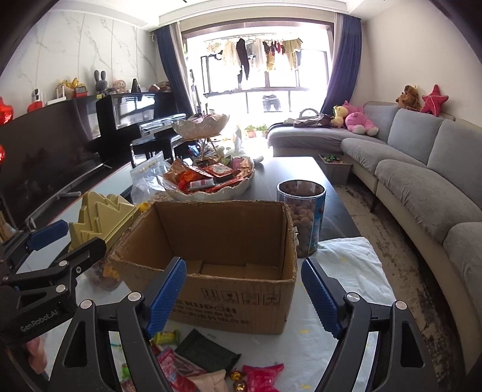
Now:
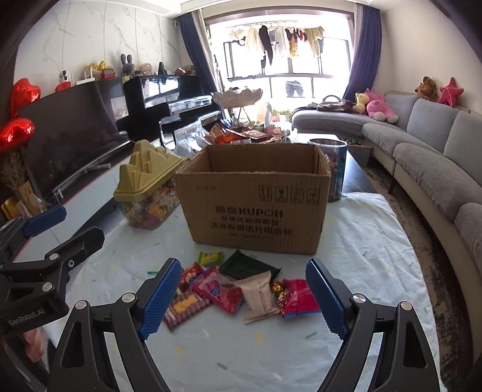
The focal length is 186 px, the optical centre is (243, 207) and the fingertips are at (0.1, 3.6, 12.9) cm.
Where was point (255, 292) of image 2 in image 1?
[210, 388]
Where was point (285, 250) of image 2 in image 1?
[246, 332]
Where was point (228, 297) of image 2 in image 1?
[184, 384]
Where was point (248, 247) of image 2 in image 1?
[206, 326]
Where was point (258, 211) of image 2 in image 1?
[207, 306]
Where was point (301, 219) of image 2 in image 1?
[260, 314]
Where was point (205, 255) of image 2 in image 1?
[160, 335]
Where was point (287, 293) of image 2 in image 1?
[246, 381]
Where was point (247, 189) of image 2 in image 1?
[189, 288]
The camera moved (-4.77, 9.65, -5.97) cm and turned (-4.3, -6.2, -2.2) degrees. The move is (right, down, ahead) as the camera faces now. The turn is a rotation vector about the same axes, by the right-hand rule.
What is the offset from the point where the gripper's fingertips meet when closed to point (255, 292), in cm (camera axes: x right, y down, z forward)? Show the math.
In image 1: (210, 388)
Lens distortion: too large to triangulate
Depth by eye ≈ 21.9 cm
Right of the camera ≈ 1.5 cm
Down from the camera ≈ 10.8 cm
From the fingertips = (right, down, depth) - fingertips = (1.5, 10.8, 21.9) - (0.1, 3.6, 12.9) = (1.4, 7.2, 9.0) cm
Between the fingers? no
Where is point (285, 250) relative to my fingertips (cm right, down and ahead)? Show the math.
In image 1: (246, 332)
Lens distortion: too large to triangulate
Depth by eye ≈ 30.7 cm
Right of the camera ≈ 7.1 cm
Down from the camera ≈ 7.4 cm
From the fingertips = (right, down, depth) - fingertips = (7.1, 7.4, 30.7) - (0.1, 3.6, 12.9) = (7.0, 3.8, 17.8) cm
Between the fingers? no
